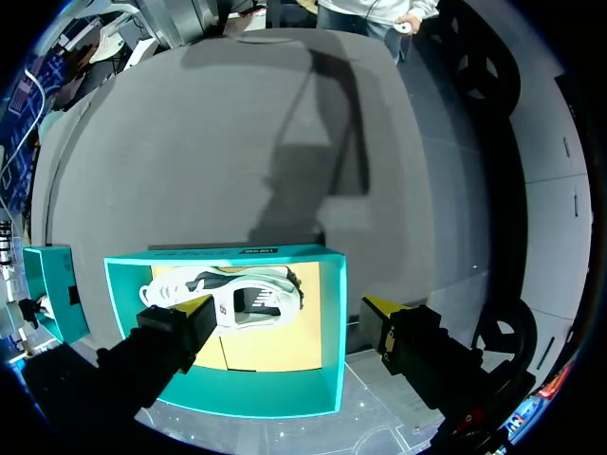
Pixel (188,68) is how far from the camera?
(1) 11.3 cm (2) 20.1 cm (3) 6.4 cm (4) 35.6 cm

(4) 35.6 cm

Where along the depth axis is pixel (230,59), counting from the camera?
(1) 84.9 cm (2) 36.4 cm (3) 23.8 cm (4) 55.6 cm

(2) 36.4 cm

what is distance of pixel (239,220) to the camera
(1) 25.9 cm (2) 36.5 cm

(2) 36.5 cm

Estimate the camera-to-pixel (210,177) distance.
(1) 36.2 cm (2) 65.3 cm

(1) 36.2 cm

